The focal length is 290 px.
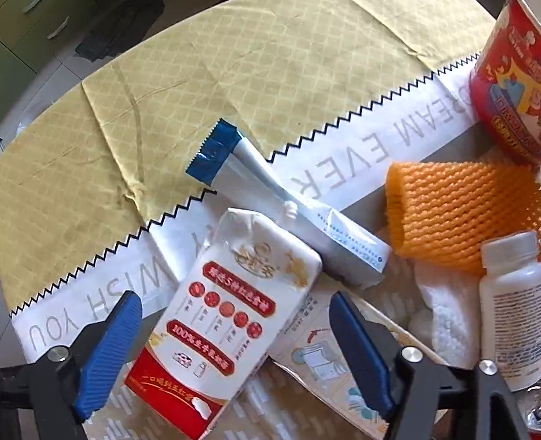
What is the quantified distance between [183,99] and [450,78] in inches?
8.54

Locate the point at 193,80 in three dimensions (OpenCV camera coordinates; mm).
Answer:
(-54, -103, 192)

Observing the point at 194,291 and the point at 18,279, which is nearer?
the point at 194,291

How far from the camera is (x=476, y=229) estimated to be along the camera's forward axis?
14.3 cm

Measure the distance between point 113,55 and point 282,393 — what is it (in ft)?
4.796

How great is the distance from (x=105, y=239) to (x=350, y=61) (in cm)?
21.8

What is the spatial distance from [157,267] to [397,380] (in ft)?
0.488

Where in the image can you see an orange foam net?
[462,213]

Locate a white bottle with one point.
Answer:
(514, 308)

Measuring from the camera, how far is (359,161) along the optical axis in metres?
0.178

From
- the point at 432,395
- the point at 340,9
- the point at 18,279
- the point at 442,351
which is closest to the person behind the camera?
the point at 432,395

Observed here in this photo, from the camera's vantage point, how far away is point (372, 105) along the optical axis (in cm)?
18.5

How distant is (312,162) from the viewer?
179 millimetres

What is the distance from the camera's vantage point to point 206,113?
0.187 m

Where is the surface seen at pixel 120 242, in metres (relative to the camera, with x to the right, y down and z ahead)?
(-0.098, 0.015, 0.173)

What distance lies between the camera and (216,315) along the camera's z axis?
13.2cm

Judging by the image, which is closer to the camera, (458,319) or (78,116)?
(458,319)

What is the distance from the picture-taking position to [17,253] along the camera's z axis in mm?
174

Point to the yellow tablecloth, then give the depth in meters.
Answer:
(191, 89), 0.191 meters

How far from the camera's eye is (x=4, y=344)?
837 mm
